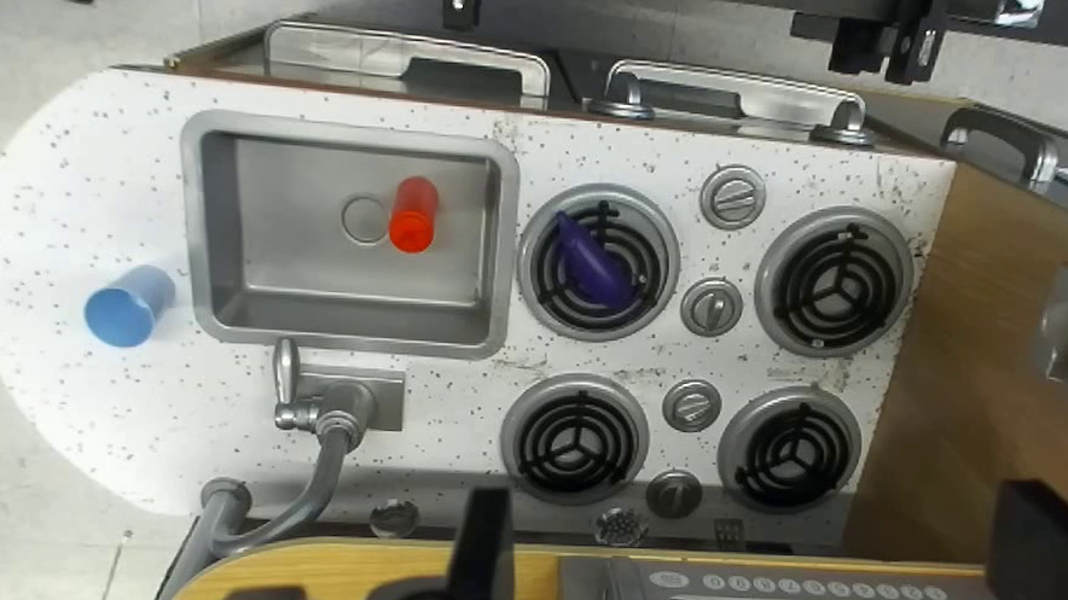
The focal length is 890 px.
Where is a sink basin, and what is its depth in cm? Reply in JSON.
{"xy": [301, 273], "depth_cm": 76.5}
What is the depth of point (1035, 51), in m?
1.210
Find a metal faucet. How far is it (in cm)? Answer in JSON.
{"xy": [338, 412], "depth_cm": 69.2}
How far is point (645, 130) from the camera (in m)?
0.672
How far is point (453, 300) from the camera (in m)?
0.788
